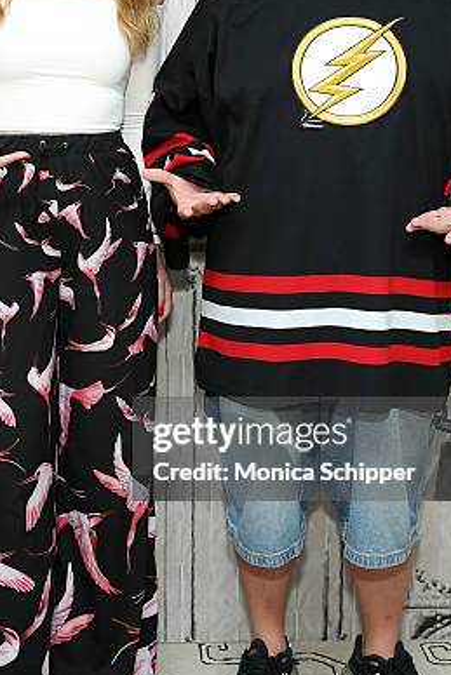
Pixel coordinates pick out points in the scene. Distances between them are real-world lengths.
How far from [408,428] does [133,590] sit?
23.7 inches

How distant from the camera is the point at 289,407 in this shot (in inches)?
86.9

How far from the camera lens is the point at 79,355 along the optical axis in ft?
6.86

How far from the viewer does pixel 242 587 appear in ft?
8.12

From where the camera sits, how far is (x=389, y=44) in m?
2.05

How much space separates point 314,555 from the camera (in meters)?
2.60

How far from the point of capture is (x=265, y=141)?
6.85ft

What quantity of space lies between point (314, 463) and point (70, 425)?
50 cm

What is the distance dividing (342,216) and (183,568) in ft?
3.07

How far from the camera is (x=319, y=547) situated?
8.51ft

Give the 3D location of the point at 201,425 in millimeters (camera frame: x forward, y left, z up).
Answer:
(2528, 53, -190)

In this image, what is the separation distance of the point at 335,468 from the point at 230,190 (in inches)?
23.1

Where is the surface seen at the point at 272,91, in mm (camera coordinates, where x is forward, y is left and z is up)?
(2069, -85, 443)

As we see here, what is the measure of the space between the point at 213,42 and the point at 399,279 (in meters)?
0.56

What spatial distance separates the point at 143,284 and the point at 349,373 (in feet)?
1.34

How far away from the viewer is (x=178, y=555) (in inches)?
102

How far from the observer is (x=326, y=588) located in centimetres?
261

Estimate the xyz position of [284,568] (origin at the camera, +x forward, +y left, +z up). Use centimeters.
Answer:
(233, -12, -46)
